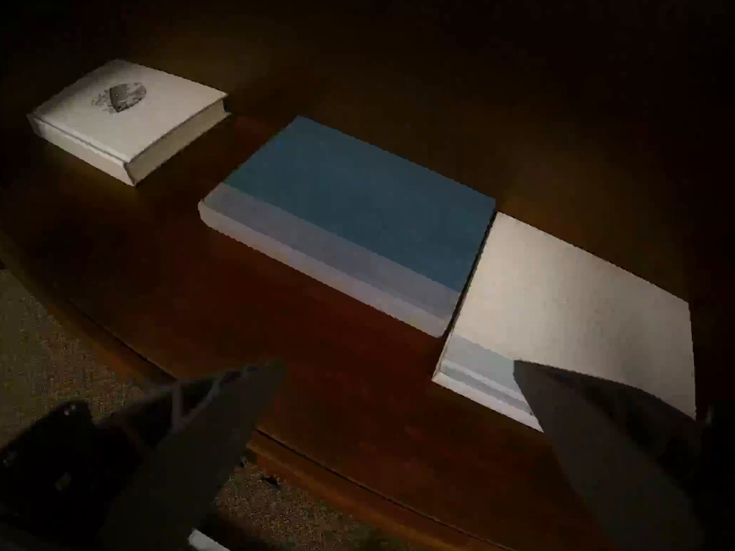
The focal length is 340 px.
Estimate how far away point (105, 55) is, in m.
0.398
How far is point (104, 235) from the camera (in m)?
0.291
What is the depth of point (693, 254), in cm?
30.2
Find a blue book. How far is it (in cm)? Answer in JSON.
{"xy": [359, 218], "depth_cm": 31.0}
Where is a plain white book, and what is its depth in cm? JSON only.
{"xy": [574, 307], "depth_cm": 30.9}
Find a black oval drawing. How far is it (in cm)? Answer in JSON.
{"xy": [128, 96], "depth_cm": 36.5}
